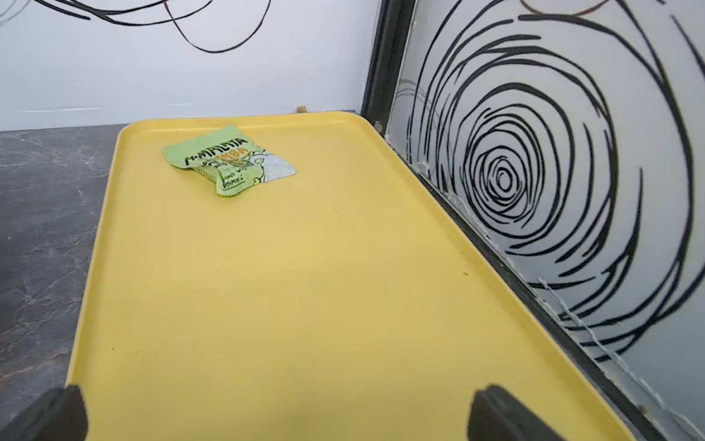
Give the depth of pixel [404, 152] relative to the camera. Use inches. about 21.5 inches
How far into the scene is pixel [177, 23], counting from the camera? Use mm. about 412 millimeters
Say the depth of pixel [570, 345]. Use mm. about 352 millimeters
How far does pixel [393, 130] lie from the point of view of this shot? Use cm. about 56.0 centimeters
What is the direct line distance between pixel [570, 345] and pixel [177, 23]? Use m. about 0.463 meters
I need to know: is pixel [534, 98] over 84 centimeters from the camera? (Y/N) N
